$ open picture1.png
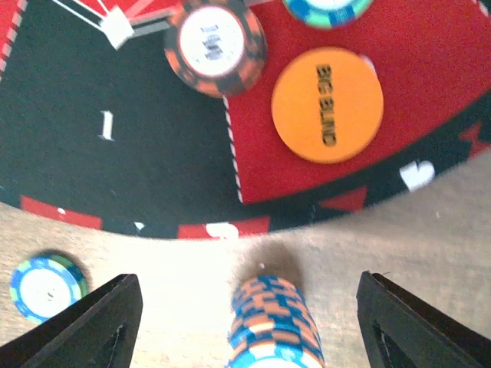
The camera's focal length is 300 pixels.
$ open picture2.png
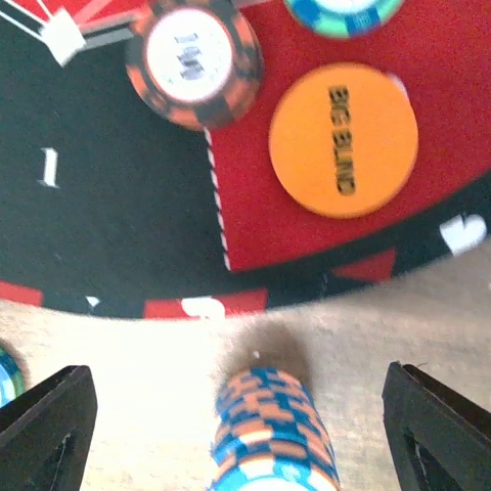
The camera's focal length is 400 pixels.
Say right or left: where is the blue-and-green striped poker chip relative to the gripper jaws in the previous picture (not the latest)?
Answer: Right
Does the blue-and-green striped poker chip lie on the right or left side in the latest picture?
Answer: Right
